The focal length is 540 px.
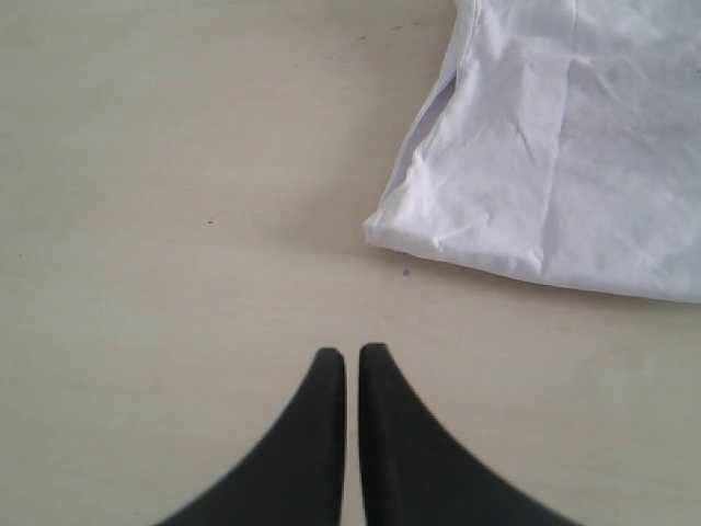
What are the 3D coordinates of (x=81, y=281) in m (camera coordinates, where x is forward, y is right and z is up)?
(0.435, -0.213, -0.033)

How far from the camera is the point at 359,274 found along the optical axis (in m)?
0.37

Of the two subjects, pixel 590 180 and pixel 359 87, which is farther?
pixel 359 87

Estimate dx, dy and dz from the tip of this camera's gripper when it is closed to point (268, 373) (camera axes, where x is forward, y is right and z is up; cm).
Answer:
(23.1, -5.1, -5.5)

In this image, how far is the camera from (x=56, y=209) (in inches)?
19.18

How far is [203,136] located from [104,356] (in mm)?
208

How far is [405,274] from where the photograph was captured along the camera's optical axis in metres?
0.36

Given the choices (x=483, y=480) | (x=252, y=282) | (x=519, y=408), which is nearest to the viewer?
(x=483, y=480)

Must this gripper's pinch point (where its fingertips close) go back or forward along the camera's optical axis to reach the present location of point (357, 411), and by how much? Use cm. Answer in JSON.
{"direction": "back", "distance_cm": 2.4}

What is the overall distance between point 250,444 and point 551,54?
32.8cm

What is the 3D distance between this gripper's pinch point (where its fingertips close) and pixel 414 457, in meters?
0.05

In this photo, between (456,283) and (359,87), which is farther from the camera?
(359,87)

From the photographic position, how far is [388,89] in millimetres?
462

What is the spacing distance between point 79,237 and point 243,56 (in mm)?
231

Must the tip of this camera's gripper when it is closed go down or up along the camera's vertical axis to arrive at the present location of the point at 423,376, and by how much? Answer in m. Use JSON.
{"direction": "down", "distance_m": 0.050}

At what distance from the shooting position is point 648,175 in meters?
0.32

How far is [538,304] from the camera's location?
33.0 centimetres

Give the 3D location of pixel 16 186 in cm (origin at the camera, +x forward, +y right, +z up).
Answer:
(51.8, -31.5, 5.1)

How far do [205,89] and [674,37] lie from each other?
0.39m

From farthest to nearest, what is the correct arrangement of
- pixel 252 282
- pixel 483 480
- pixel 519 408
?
pixel 252 282, pixel 519 408, pixel 483 480

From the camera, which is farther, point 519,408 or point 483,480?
point 519,408

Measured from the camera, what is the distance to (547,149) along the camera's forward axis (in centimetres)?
34.9

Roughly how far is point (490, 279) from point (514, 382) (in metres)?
0.07

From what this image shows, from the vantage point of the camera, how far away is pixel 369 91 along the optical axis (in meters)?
0.47

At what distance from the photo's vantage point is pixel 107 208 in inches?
18.58

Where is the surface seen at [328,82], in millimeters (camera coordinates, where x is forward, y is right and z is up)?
(486, -18, 141)

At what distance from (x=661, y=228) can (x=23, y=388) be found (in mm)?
434
